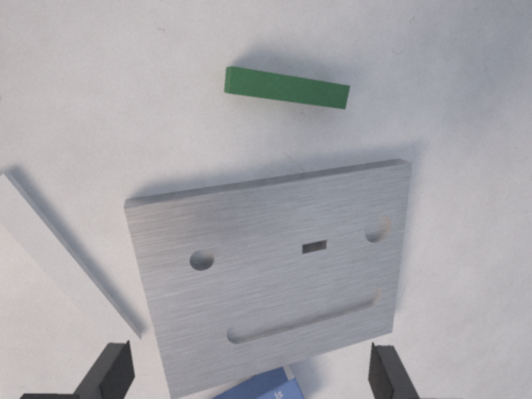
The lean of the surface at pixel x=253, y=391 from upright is 0°.
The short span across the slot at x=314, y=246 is 0.7 cm.
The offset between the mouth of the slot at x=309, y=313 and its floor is 0.3 cm.
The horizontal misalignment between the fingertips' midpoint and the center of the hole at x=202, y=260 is 1.8 cm.
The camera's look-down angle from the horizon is 63°.
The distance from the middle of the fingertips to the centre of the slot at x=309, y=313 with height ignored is 7.3 cm.
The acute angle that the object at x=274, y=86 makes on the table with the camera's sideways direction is 8°.
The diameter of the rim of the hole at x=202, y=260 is 1.4 cm.
